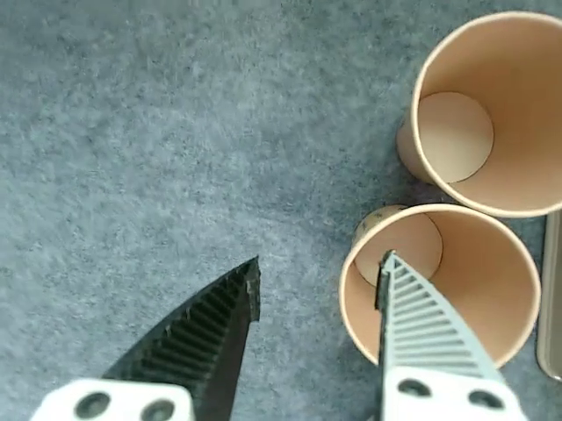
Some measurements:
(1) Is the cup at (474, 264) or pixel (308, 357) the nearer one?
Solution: cup at (474, 264)
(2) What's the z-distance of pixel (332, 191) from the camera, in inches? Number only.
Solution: 9.4
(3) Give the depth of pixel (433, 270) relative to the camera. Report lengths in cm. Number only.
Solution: 23.6
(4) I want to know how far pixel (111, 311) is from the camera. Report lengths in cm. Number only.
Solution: 26.1
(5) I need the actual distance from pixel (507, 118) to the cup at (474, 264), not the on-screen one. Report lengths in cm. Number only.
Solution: 8.0
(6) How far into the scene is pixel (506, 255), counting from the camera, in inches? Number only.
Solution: 6.3
